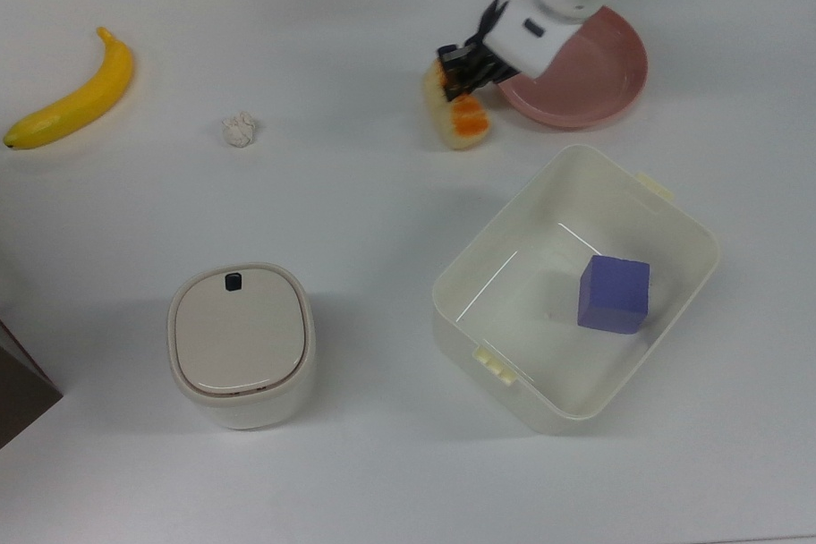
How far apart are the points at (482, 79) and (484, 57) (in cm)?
5.9
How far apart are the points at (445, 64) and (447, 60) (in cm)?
0.6
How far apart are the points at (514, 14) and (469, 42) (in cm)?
11.2
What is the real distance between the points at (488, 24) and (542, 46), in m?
0.091
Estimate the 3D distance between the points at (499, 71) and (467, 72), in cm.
3.6
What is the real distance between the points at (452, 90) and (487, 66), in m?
0.081
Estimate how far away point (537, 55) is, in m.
0.741
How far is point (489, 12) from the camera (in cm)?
81.3
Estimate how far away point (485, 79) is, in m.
0.911
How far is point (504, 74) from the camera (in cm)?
91.6
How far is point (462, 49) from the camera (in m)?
0.850
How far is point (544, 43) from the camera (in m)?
0.744
